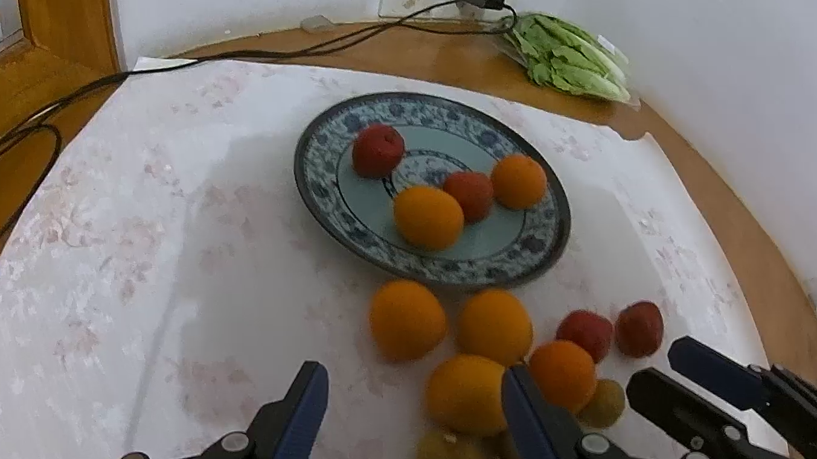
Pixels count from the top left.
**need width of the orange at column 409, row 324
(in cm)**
The physical width of the orange at column 409, row 324 comes out to 3.1 cm.

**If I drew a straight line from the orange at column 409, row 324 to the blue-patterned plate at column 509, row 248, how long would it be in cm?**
The actual distance between the orange at column 409, row 324 and the blue-patterned plate at column 509, row 248 is close to 9.3 cm.

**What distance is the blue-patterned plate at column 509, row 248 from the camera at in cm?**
Measured from the camera, the blue-patterned plate at column 509, row 248 is 21.2 cm away.

